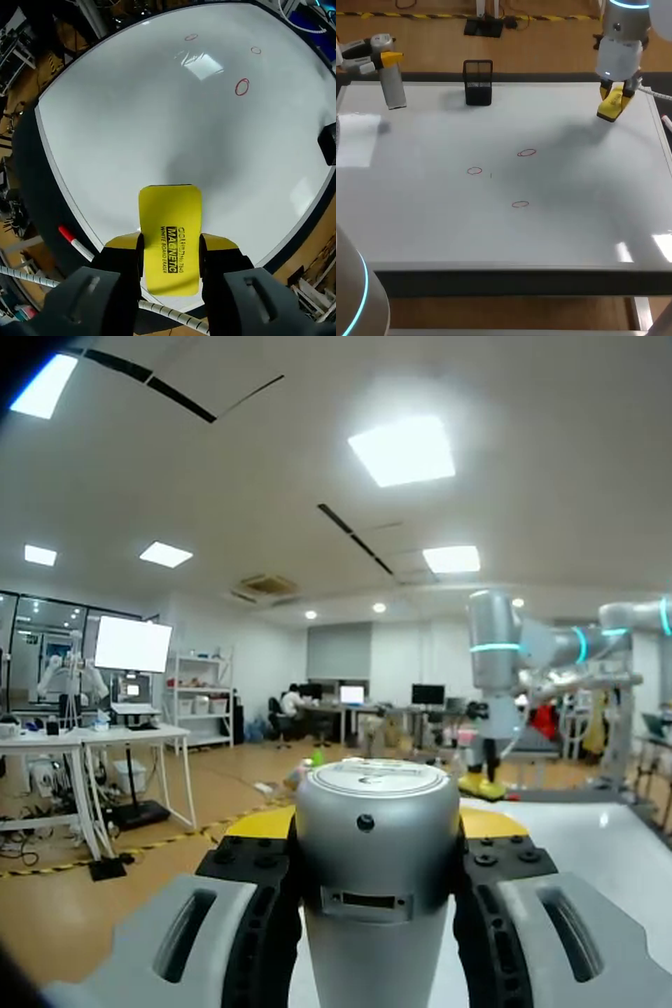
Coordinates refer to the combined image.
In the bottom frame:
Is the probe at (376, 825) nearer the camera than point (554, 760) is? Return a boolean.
True
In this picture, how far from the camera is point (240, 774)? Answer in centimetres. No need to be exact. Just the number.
328
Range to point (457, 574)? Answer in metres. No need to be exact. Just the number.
3.58
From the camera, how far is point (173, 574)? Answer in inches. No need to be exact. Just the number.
149
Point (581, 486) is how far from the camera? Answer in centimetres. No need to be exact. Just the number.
133
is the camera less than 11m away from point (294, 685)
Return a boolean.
True
